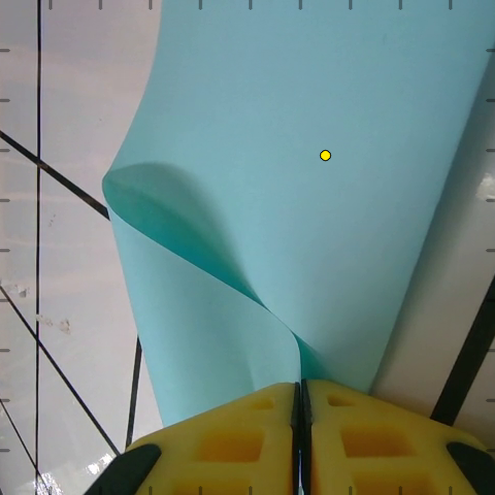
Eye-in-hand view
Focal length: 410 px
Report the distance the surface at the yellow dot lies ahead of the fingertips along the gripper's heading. The surface at the yellow dot: 15 millimetres.
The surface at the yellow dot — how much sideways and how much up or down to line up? Just 4 millimetres right and 53 millimetres up.
